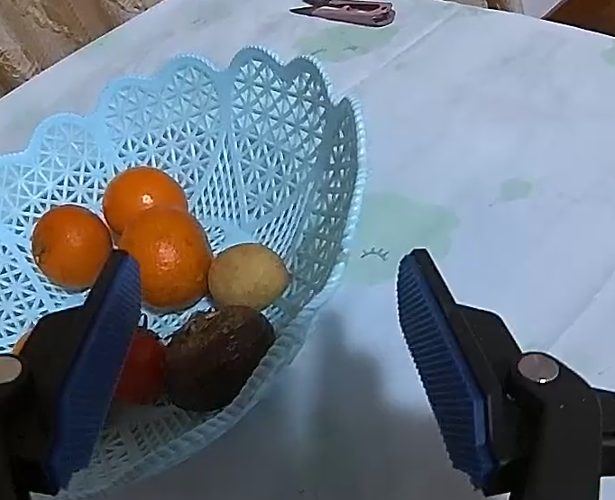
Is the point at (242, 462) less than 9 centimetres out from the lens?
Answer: no
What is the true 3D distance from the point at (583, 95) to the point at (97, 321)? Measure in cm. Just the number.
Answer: 20.9
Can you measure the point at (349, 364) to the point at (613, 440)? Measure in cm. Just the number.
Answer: 10.7
